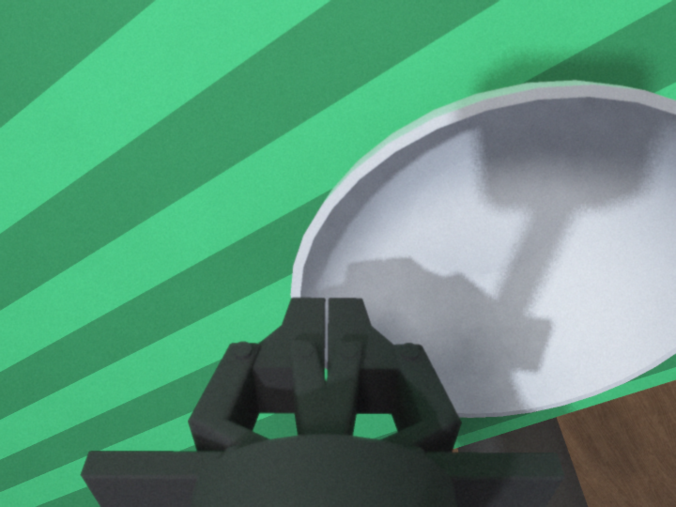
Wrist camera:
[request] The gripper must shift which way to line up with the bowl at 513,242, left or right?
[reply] That's right.
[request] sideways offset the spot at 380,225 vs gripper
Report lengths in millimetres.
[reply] 20mm right.
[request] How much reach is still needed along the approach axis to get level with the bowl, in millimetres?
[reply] I'd say 56mm.
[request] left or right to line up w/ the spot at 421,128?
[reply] That's right.
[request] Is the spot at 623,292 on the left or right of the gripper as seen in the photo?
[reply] I'd say right.
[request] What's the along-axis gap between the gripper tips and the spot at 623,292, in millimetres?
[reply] 39mm.
